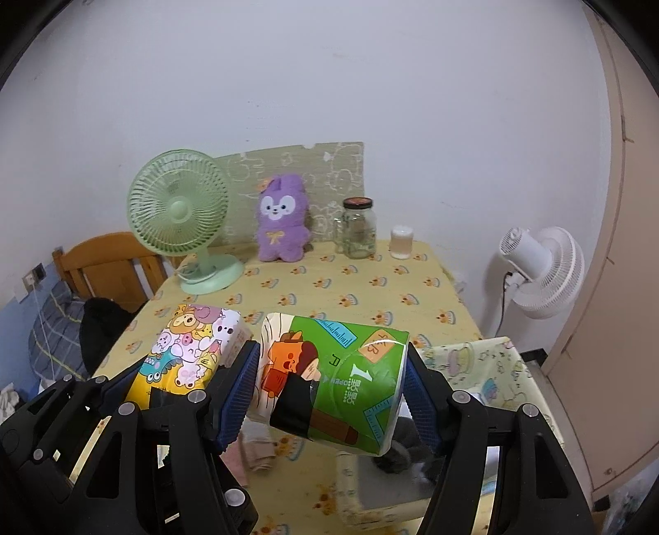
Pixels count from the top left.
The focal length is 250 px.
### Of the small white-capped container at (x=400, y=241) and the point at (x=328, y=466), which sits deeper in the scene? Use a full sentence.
Between the point at (x=328, y=466) and the small white-capped container at (x=400, y=241), the one that lies farther from the camera is the small white-capped container at (x=400, y=241).

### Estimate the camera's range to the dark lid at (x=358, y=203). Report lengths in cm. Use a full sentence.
The depth of the dark lid at (x=358, y=203) is 56 centimeters.

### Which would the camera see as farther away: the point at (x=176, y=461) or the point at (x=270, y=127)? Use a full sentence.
Depth comparison of the point at (x=176, y=461) and the point at (x=270, y=127): the farther is the point at (x=270, y=127).

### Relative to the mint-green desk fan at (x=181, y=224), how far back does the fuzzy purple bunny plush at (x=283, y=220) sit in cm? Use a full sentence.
The distance from the camera to the fuzzy purple bunny plush at (x=283, y=220) minus the distance to the mint-green desk fan at (x=181, y=224) comes out to 18 centimeters.

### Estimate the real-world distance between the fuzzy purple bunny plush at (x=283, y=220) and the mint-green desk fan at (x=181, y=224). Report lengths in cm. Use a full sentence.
In the real scene, the fuzzy purple bunny plush at (x=283, y=220) and the mint-green desk fan at (x=181, y=224) are separated by 25 centimeters, point to point.

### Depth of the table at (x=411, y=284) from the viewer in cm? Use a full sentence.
The depth of the table at (x=411, y=284) is 51 centimeters.

